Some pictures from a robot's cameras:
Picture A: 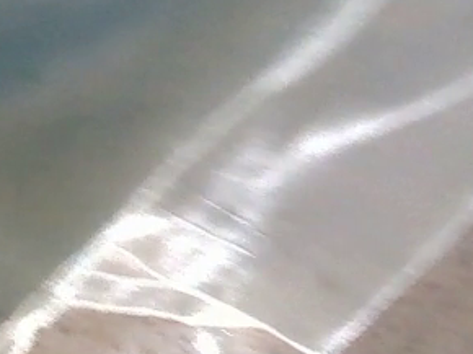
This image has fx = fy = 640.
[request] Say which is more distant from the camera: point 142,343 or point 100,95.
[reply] Point 142,343
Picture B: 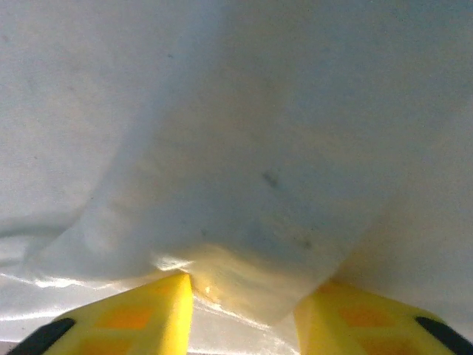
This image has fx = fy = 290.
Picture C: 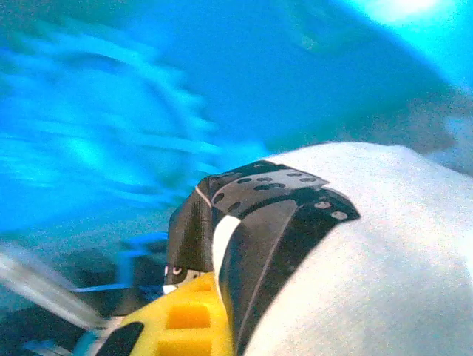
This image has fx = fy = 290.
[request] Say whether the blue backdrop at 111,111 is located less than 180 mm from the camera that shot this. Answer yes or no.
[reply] No
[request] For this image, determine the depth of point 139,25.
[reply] About 295 mm
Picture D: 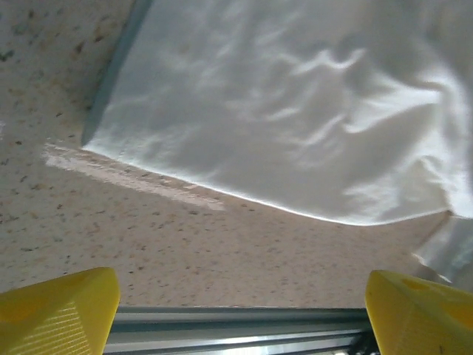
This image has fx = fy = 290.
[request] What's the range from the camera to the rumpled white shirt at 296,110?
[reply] About 178 mm
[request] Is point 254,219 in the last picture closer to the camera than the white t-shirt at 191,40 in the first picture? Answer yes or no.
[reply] No
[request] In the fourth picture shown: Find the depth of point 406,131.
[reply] About 234 mm
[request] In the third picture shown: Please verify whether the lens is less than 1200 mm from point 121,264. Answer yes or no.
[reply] Yes
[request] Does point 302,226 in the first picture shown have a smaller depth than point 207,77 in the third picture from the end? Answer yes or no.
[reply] No
